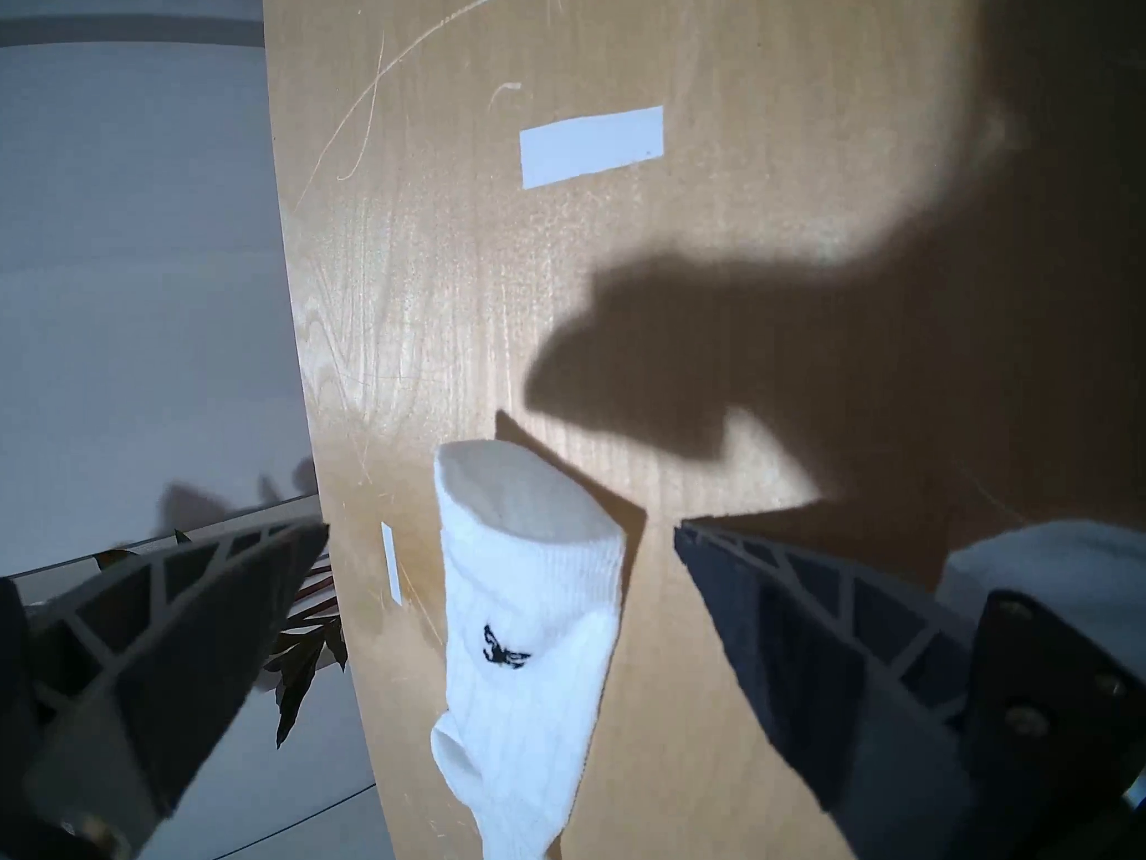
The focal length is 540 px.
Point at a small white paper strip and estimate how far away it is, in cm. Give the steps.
Location: (589, 146)
Edge pixels: (585, 116), (598, 172)
Size in pixels = sqrt((598 - 585)^2 + (172 - 116)^2) = 57 px
Actual size: about 1.3 cm
Depth = focal length * actual size / size in pixels = 540 * 1.3 / 57 = 12.3 cm
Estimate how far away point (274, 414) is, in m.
1.608
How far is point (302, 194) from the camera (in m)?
0.270
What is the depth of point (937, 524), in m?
0.077
